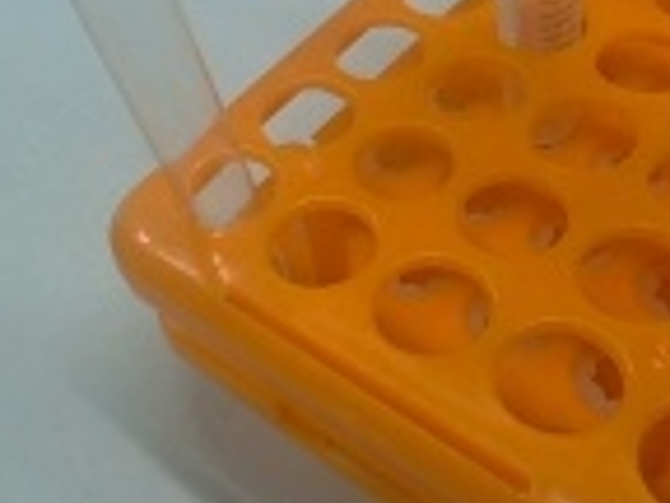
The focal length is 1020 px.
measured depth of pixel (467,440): 5.7 inches
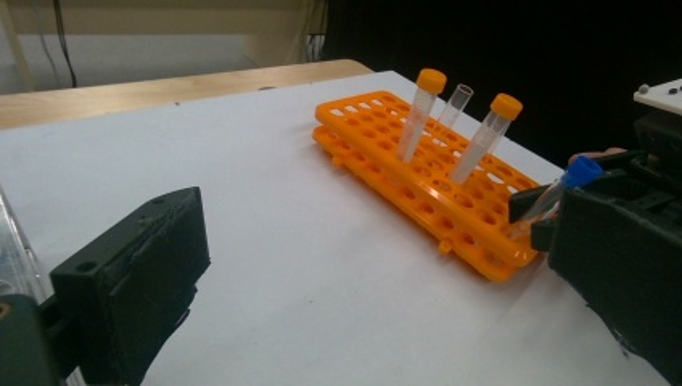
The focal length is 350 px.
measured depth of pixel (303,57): 74.5 inches
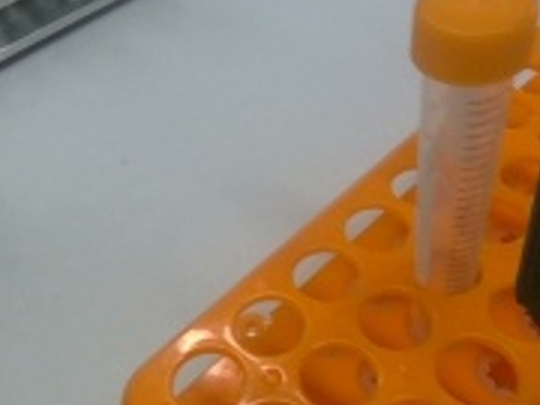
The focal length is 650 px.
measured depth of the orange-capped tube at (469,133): 5.3 inches
